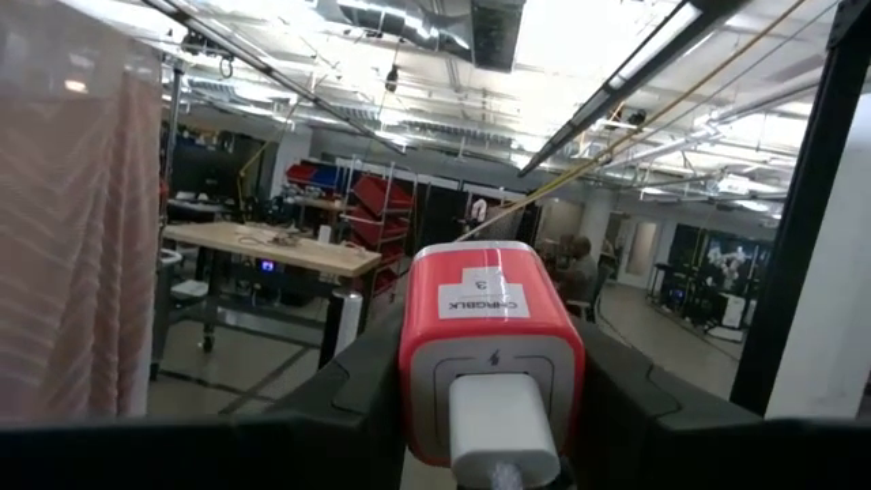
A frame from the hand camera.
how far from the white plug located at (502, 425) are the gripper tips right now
42 millimetres.

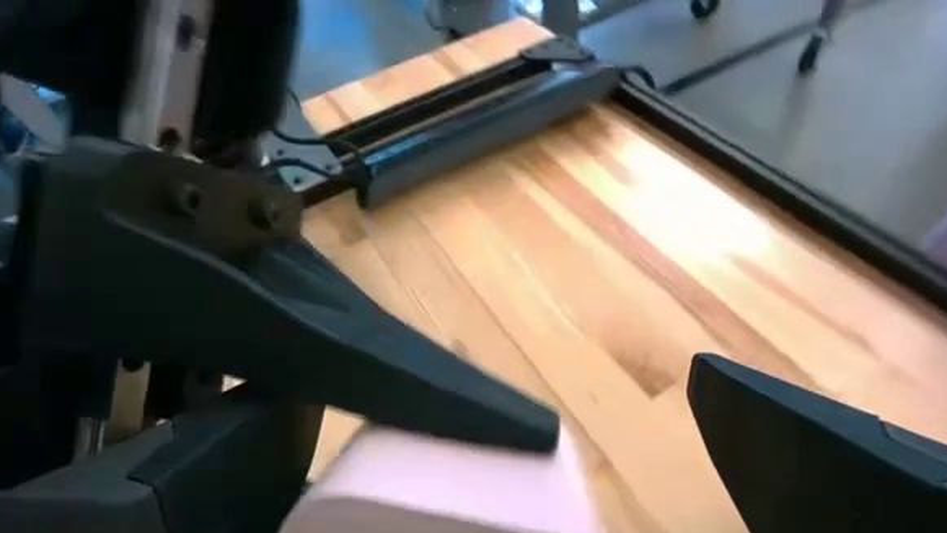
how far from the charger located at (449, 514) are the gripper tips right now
53 millimetres.

